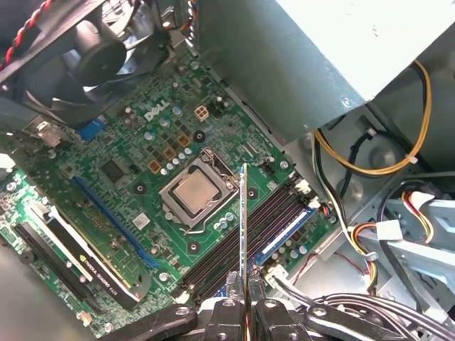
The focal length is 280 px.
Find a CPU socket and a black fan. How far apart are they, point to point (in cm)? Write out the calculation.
CPU socket: at (204, 186), depth ≈ 26.7 cm
Black fan: at (95, 62), depth ≈ 16.4 cm
Offset in the image plane ≈ 9.5 cm
Depth offset = 26.7 − 16.4 = 10.3 cm
Total distance = √(offset in the image plane² + depth offset²) = √(9.5² + 10.3²) = 14.0 cm
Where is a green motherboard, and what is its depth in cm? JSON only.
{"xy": [143, 181], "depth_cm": 26.8}
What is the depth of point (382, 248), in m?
0.221
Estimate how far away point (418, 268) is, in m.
0.217
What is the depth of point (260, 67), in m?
0.206
